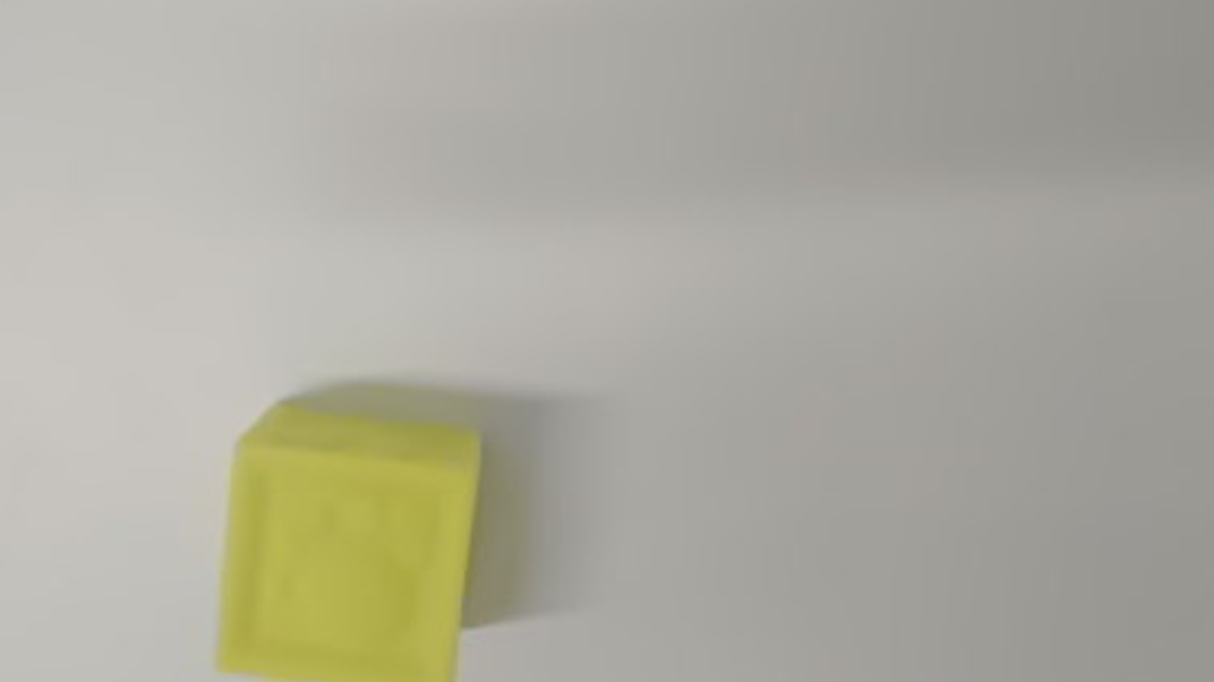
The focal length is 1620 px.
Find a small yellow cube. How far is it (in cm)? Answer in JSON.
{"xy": [347, 549], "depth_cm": 36.3}
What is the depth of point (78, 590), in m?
0.41
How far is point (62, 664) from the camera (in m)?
0.42
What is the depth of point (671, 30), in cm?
38.1
